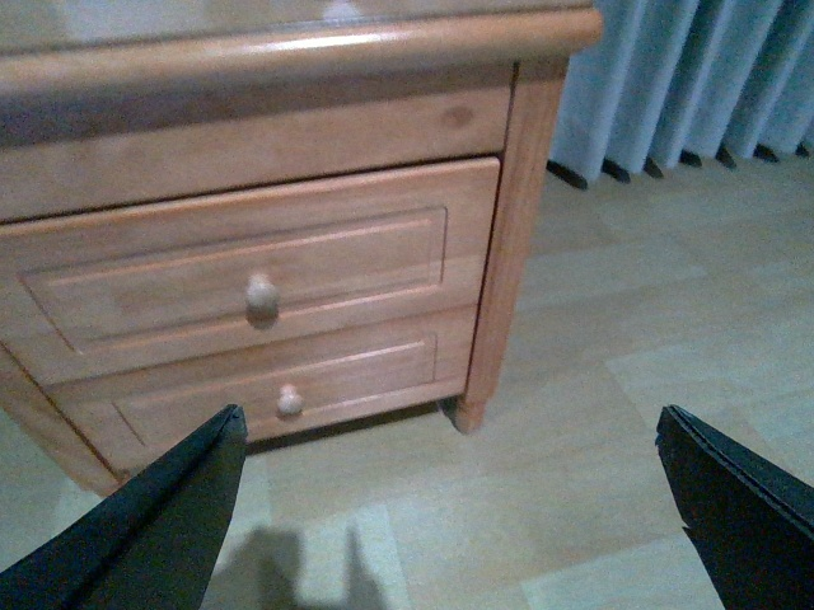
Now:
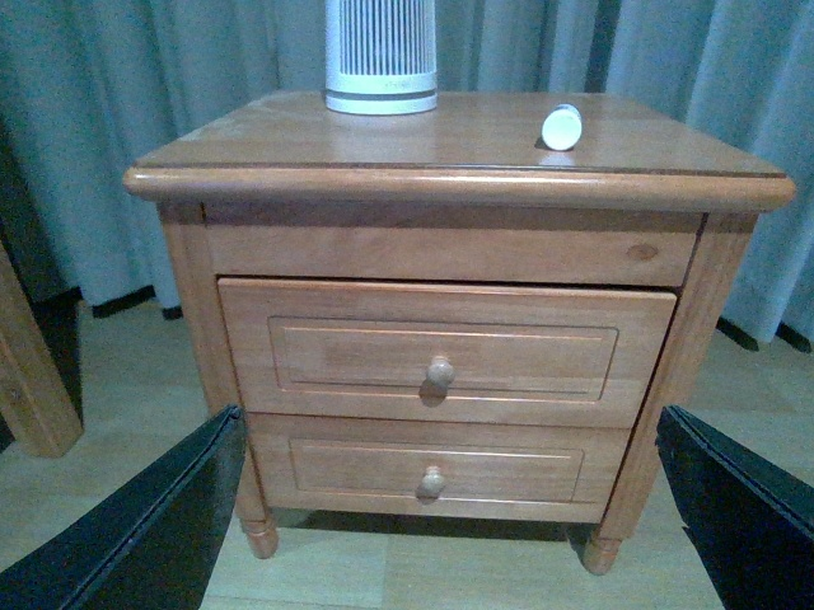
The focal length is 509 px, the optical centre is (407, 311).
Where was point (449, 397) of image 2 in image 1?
[282, 315]
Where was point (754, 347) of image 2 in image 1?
[584, 186]
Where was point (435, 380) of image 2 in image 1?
[259, 304]
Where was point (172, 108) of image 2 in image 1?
out of view
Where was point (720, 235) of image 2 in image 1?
[534, 86]
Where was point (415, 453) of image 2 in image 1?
[262, 378]
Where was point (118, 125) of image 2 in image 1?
out of view
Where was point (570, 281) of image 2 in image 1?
[384, 163]
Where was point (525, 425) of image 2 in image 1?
[372, 323]
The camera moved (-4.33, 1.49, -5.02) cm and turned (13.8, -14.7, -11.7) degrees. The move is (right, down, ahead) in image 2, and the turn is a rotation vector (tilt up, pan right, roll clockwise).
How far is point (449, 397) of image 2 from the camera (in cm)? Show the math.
Match in image 1: (282, 315)
Lens distortion: small
Corrected for the turn = (282, 315) rotated by (-13.8, 14.7, 11.7) degrees = (402, 426)
Parallax in x = 402 - 449 = -47 px
Pixels from centre = 402 - 407 = -5 px
Depth = (focal length × move right - pixels from centre × move ahead) / parallax = (509 × (-4.33) - (-5) × (-5.02)) / (-47) = (-2203.97 - 25.1) / (-47) = -2229.07 / (-47) = 47.4 cm
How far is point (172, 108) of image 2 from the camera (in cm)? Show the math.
Match in image 1: out of view, so can't triangulate
Depth ≈ 96.7 cm
